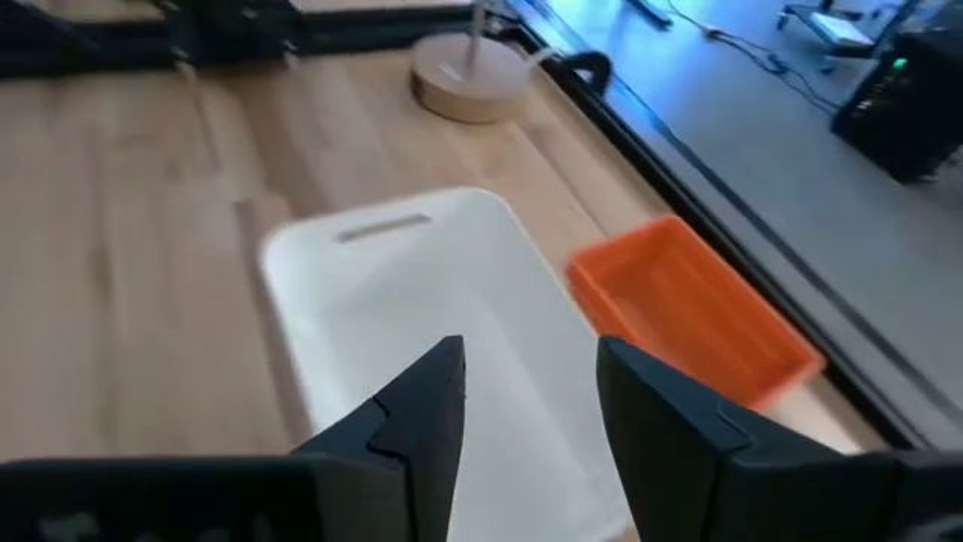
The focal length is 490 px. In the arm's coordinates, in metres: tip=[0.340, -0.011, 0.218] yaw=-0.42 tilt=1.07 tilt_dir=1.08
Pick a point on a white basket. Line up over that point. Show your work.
White basket: pixel (410, 271)
Spot straight below the gripper: below the image
Offset right in the image ~ -0.046 m
Offset up in the image ~ 0.191 m
Image right, in the arm's axes = (cos(yaw), sin(yaw)) = (cos(-0.42), sin(-0.42)) = (0.913, -0.408)
Image up, in the arm's axes = (-sin(yaw), cos(yaw)) = (0.408, 0.913)
Move = offset right * image right + offset up * image up = -0.046 * (0.913, -0.408) + 0.191 * (0.408, 0.913) = (0.036, 0.193) m
Goal = tip + move = (0.340, -0.011) + (0.036, 0.193) = (0.376, 0.182) m
Length of the move = sqrt(0.036**2 + 0.193**2) = 0.196 m
Already lined up (within 0.02 m)? 0.196 >= 0.02, so no
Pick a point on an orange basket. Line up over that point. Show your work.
Orange basket: pixel (664, 295)
Spot straight below the gripper: below the image
Offset right in the image ~ 0.170 m
Offset up in the image ~ 0.203 m
Image right, in the arm's axes = (cos(yaw), sin(yaw)) = (cos(-0.42), sin(-0.42)) = (0.913, -0.408)
Image up, in the arm's axes = (-sin(yaw), cos(yaw)) = (0.408, 0.913)
Move = offset right * image right + offset up * image up = 0.170 * (0.913, -0.408) + 0.203 * (0.408, 0.913) = (0.238, 0.116) m
Goal = tip + move = (0.340, -0.011) + (0.238, 0.116) = (0.578, 0.105) m
Length of the move = sqrt(0.238**2 + 0.116**2) = 0.265 m
Already lined up (within 0.02 m)? 0.265 >= 0.02, so no
